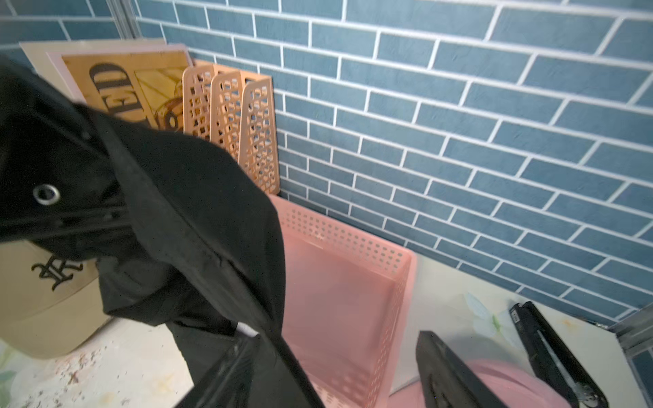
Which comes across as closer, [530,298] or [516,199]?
[516,199]

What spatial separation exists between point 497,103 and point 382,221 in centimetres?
31.3

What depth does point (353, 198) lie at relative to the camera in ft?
1.927

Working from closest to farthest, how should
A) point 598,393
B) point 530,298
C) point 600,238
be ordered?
point 598,393, point 600,238, point 530,298

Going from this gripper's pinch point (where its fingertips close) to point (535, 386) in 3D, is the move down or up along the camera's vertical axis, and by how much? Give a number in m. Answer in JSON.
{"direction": "down", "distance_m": 0.140}

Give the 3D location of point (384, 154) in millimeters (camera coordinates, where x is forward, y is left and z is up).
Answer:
(485, -116, 112)

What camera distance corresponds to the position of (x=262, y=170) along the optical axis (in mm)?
585

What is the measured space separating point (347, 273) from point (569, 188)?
399 mm

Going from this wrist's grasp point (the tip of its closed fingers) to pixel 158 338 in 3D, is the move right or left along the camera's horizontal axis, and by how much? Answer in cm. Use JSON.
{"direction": "left", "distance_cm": 27.2}

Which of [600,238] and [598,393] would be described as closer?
[598,393]

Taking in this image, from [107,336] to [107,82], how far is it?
16.17 inches

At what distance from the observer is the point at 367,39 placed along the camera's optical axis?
38.6 centimetres

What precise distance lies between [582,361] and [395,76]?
0.562 meters

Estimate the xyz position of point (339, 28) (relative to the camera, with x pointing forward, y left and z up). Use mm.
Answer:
(394, -18, 294)

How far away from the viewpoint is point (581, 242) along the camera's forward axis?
1.283 ft

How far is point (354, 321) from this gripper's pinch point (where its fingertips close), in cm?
34.6

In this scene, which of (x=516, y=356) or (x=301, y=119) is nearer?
(x=516, y=356)

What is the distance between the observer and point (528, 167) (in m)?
0.380

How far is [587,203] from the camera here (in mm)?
364

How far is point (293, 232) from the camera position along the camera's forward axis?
22.22 inches

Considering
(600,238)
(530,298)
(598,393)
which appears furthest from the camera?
(530,298)

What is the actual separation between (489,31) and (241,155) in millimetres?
470

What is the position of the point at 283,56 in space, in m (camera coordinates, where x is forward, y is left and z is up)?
(0.462, 0.094, 0.292)

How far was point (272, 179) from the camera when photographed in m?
0.643

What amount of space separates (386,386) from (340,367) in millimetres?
101

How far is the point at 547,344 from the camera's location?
38.8 cm

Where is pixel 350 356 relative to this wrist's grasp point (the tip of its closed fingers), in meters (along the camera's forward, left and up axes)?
(0.272, -0.032, -0.166)
